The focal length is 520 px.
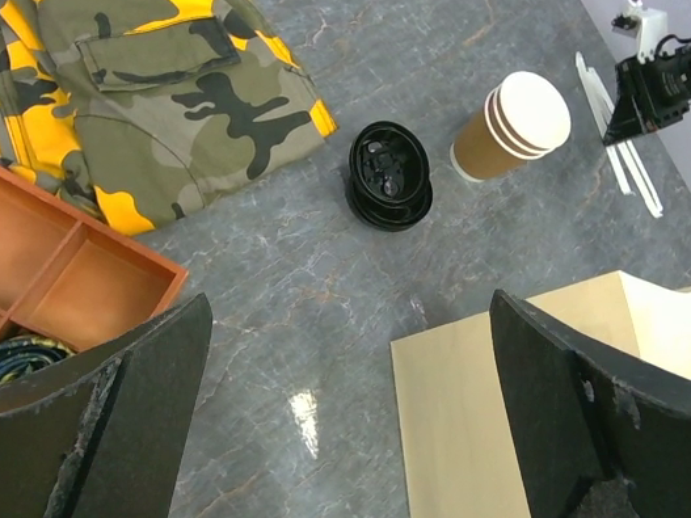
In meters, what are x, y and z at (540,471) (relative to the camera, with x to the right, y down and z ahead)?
(0.042, 0.046, 0.111)

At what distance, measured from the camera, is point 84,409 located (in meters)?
0.08

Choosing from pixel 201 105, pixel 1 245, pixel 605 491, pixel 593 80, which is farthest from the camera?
pixel 593 80

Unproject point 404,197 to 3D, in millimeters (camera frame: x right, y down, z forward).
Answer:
(60, -63, 522)

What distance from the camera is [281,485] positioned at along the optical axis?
0.44 metres

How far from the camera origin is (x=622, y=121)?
0.68 meters

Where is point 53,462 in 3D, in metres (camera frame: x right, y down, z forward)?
(-0.042, 0.029, 0.075)

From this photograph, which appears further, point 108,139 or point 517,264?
point 517,264

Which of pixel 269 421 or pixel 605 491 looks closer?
pixel 605 491

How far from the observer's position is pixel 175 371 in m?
0.12

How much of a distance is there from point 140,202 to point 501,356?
37.0cm

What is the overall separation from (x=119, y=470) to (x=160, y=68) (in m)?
0.44

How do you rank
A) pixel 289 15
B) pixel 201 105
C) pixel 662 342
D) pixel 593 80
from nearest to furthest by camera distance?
pixel 662 342, pixel 201 105, pixel 289 15, pixel 593 80

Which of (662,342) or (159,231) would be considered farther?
(159,231)

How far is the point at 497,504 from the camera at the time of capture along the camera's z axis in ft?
1.18

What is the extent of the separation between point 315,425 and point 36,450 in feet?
1.36

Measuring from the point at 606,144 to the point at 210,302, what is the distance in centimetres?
59.2

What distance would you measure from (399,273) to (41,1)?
0.41 m

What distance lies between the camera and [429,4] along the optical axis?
2.210ft

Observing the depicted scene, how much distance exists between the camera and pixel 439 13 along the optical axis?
67.6 centimetres

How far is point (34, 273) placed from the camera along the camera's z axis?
41.2 centimetres

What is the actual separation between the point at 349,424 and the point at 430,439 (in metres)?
0.08

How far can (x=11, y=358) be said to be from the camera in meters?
0.34
